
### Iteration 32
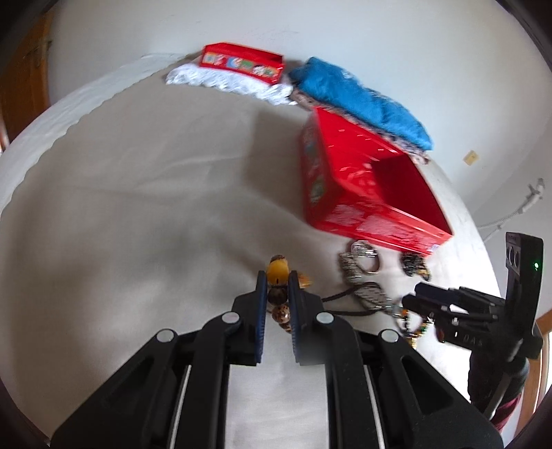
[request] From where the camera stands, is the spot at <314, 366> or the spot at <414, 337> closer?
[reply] spot at <314, 366>
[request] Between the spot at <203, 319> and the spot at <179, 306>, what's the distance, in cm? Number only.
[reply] 2.2

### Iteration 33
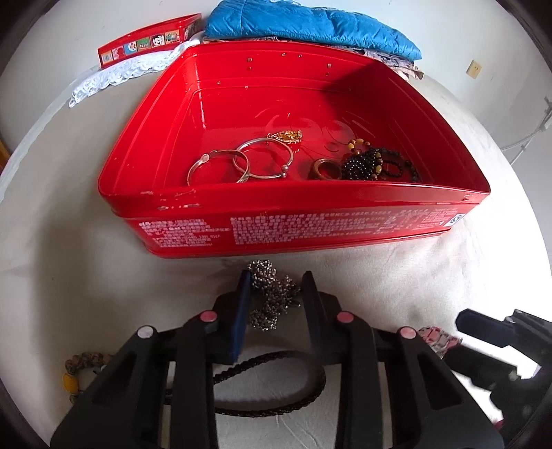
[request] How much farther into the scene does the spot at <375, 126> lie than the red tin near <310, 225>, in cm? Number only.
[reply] 11.6
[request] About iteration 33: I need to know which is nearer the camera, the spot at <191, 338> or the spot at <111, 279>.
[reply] spot at <191, 338>
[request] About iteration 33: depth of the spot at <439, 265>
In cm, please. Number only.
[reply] 14.0
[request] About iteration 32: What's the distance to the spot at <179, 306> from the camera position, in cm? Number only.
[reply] 14.6
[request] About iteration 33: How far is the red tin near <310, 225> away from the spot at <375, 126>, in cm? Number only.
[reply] 19.7
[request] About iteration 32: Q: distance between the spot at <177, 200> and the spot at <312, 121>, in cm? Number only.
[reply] 23.7
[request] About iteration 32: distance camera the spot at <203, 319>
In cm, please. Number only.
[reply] 14.8
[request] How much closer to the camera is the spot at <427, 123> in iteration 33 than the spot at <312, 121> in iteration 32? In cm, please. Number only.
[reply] 14.9
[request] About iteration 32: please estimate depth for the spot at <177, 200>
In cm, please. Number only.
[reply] 20.1
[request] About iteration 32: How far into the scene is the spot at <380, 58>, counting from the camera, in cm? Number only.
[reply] 53.8
